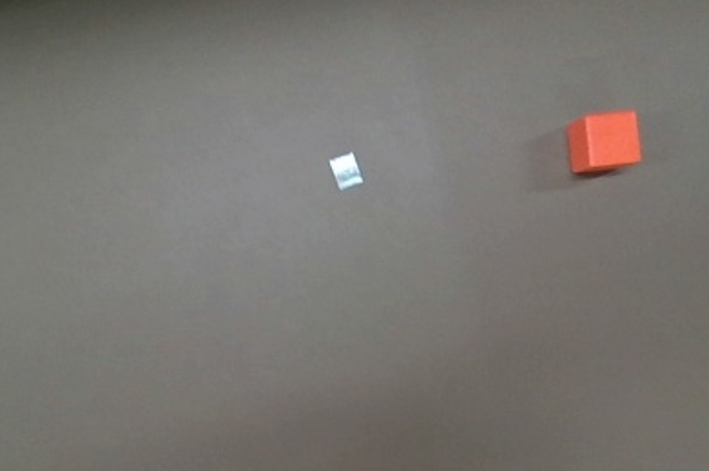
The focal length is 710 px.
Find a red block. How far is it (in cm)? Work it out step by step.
Pixel: (604, 138)
Edges: (570, 145), (639, 137)
Apparent size = sqrt((639 - 570)^2 + (145 - 137)^2) = 69 px
True size ≈ 6.1 cm
Depth = focal length * true size / apparent size = 710 * 6.1 / 69 = 62.8 cm
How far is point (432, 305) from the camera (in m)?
0.697
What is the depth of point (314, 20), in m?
0.680
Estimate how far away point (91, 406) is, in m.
0.683
